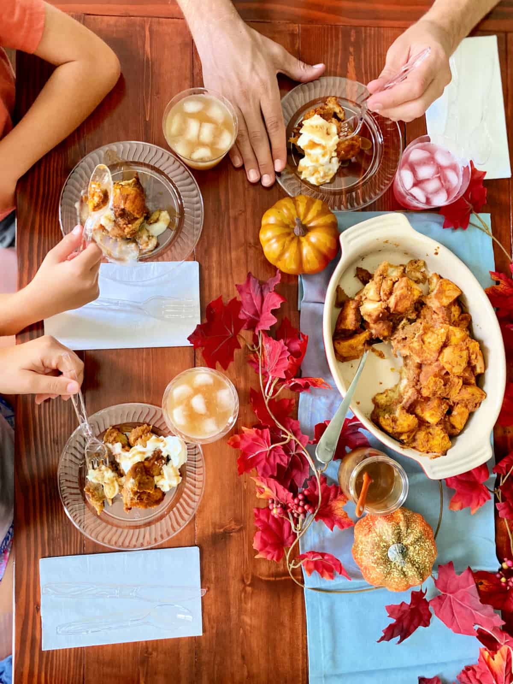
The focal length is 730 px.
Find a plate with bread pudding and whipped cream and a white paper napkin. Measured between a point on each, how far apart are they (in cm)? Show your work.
Plate with bread pudding and whipped cream: pixel (337, 145), depth ≈ 89.8 cm
White paper napkin: pixel (121, 614), depth ≈ 86.2 cm
Offset across the image ≈ 61.9 cm
Depth offset = 89.8 − 86.2 = 3.6 cm
Straight-line distance = √(offset across the image² + depth offset²) = √(61.9² + 3.6²) = 62.0 cm
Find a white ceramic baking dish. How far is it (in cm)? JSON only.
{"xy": [384, 369], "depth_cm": 90.6}
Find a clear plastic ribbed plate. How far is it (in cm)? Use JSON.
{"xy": [115, 514], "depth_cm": 87.3}
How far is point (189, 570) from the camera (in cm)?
87.3
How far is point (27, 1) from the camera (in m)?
0.83
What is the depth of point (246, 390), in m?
0.90
